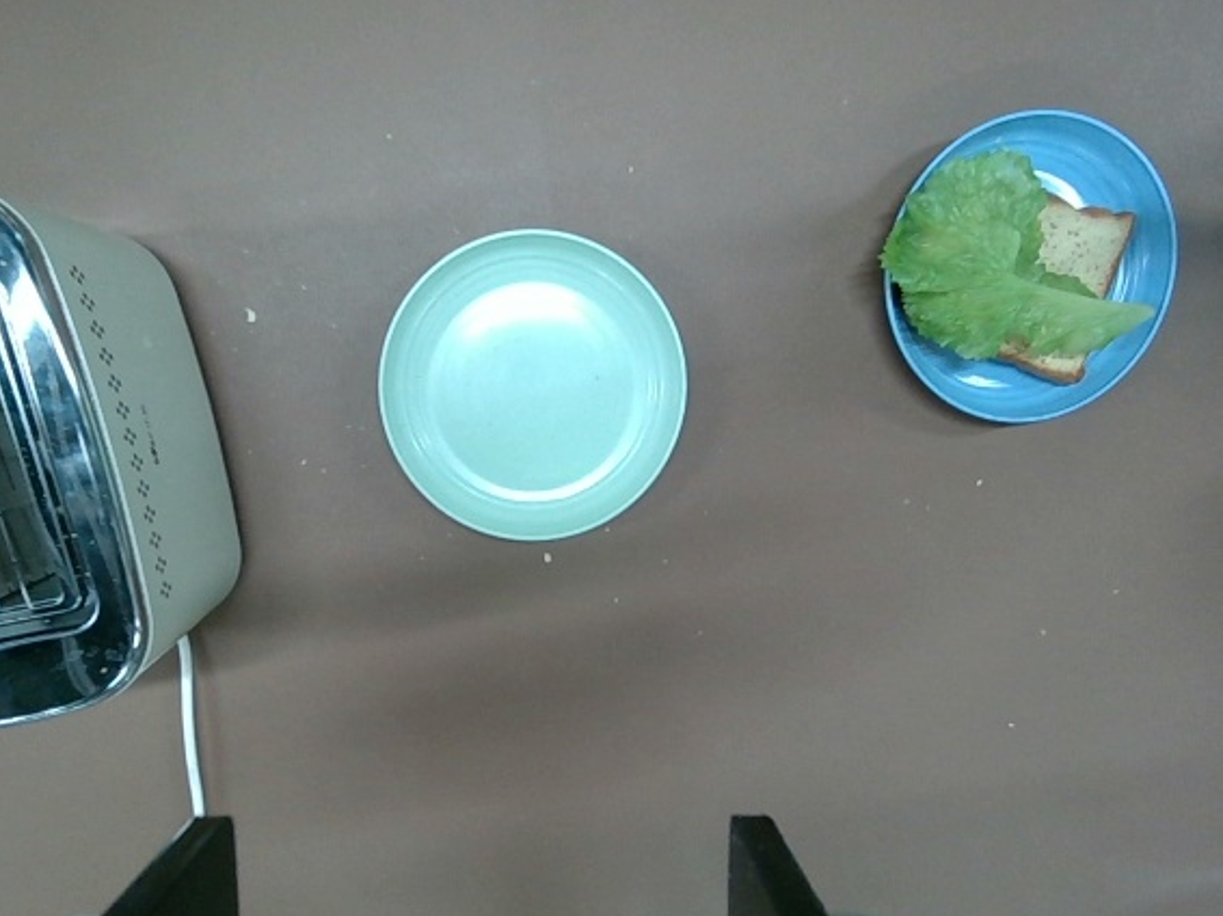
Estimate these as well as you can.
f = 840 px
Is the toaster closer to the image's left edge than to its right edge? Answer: yes
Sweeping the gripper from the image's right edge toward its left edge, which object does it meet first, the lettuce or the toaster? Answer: the lettuce
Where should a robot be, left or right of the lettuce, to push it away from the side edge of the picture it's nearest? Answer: right
